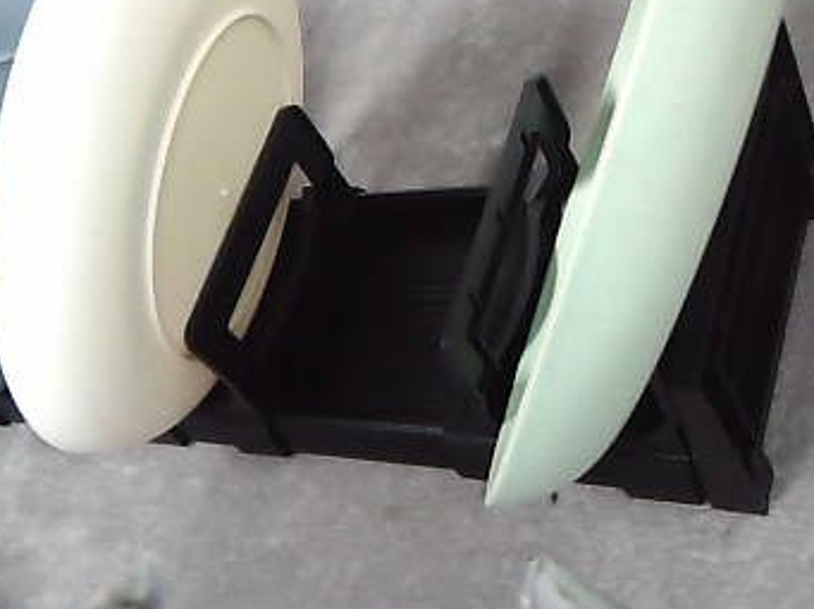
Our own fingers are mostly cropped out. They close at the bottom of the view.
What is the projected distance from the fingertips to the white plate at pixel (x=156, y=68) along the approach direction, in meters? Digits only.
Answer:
0.195
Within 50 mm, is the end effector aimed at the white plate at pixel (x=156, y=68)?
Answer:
No
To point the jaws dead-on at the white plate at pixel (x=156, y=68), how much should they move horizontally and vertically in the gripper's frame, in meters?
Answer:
0.053 left; 0.047 up
